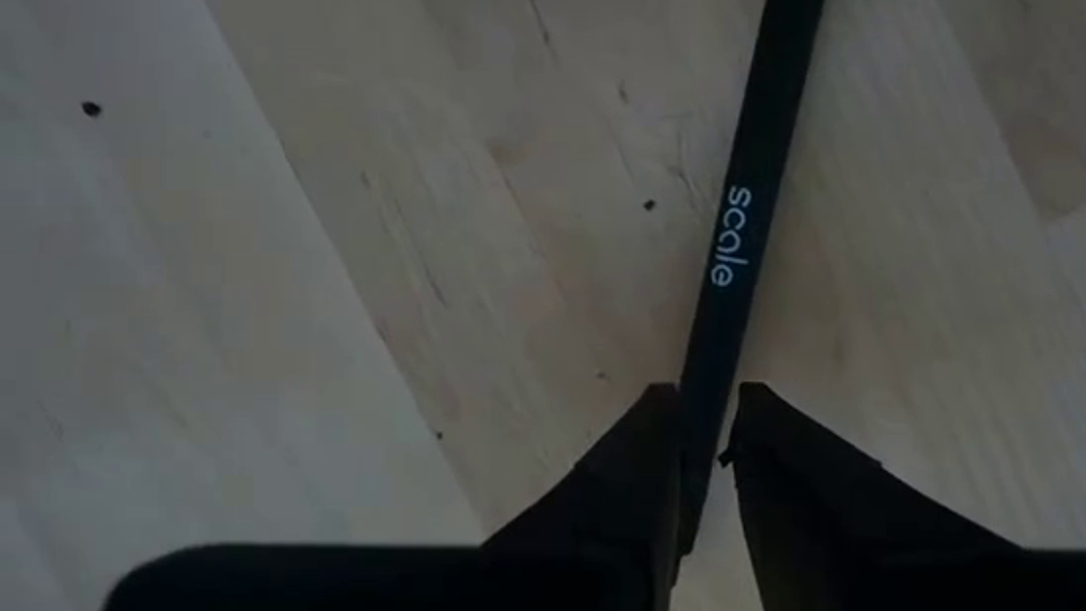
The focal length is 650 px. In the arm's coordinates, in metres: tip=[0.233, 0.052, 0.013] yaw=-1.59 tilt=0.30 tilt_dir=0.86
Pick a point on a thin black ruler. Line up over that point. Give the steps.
Thin black ruler: pixel (736, 234)
Where the gripper would land: (701, 399)
Gap right in the image: about 0.004 m
Gap up in the image: about 0.028 m
Image right, in the arm's axes = (cos(yaw), sin(yaw)) = (cos(-1.59), sin(-1.59)) = (-0.019, -1.000)
Image up, in the arm's axes = (-sin(yaw), cos(yaw)) = (1.000, -0.019)
Move = gap right * image right + gap up * image up = 0.004 * (-0.019, -1.000) + 0.028 * (1.000, -0.019) = (0.028, -0.005) m
Goal = tip + move = (0.233, 0.052) + (0.028, -0.005) = (0.261, 0.047) m
Length of the move = sqrt(0.028^2 + (-0.005)^2) = 0.028 m
Lined up already (within 0.02 m)? 0.028 >= 0.02, so no
